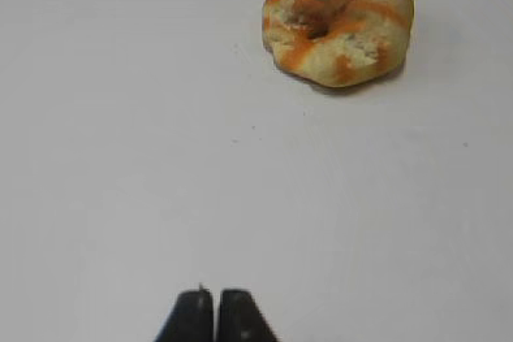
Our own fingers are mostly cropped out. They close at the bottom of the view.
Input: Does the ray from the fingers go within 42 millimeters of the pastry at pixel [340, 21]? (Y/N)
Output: N
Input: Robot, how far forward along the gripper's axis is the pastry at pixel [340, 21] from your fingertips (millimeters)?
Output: 317 millimeters
